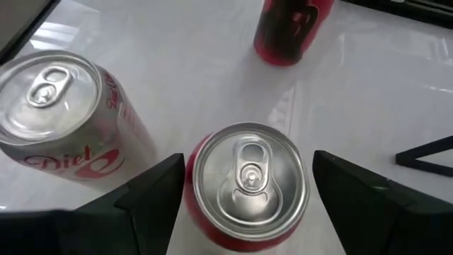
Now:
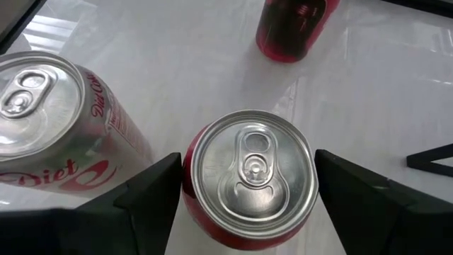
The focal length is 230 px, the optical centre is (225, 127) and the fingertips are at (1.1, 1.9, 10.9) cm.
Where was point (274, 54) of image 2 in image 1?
[271, 57]
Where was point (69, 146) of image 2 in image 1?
[87, 134]
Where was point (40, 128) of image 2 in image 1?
[61, 118]
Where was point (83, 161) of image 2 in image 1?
[97, 148]
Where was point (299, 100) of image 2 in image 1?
[296, 102]
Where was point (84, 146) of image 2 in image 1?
[99, 135]
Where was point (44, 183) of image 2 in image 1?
[63, 168]
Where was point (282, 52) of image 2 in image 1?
[278, 56]
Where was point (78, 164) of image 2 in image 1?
[93, 151]
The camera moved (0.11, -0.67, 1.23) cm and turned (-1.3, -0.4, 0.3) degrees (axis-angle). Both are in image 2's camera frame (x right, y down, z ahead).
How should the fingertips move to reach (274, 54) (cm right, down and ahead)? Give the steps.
Same point in image 1: (271, 57)
Lens distortion: small
Corrected for the turn = (271, 57) rotated by (1.3, 0.4, -0.3) degrees = (273, 51)
Disparity in y = 51 - 54 = -3 px, too small to triangulate
Depth ~ 25.6 cm
Right of the camera = (x - centre x) * depth / focal length = (274 - 225) * 25.6 / 230 = 5.5 cm
Down from the camera = (y - centre y) * depth / focal length = (54 - 127) * 25.6 / 230 = -8.1 cm
From the fingertips = (right, down, depth) - fingertips = (5.5, -8.1, 25.6) - (1.1, 1.9, 10.9) = (4.4, -10.0, 14.7) cm
Would the fingertips close on that exact spot? no
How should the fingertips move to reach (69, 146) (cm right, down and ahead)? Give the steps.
Same point in image 1: (87, 134)
Lens distortion: small
Corrected for the turn = (87, 134) rotated by (1.3, 0.4, -0.3) degrees = (89, 129)
Disparity in x = 89 - 69 = 20 px
Pixels from centre = 89 - 225 = -136 px
Depth = (focal length * move right - pixels from centre * move ahead) / disparity = (230 * 0.11 - (-136) * 1.23) / 20 = (25.3 - (-167.28)) / 20 = 192.58 / 20 = 9.6 cm
Right of the camera = (x - centre x) * depth / focal length = (69 - 225) * 9.6 / 230 = -6.5 cm
Down from the camera = (y - centre y) * depth / focal length = (146 - 127) * 9.6 / 230 = 0.8 cm
From the fingertips = (right, down, depth) - fingertips = (-6.5, 0.8, 9.6) - (1.1, 1.9, 10.9) = (-7.6, -1.1, -1.3) cm
Would the fingertips close on that exact spot? no
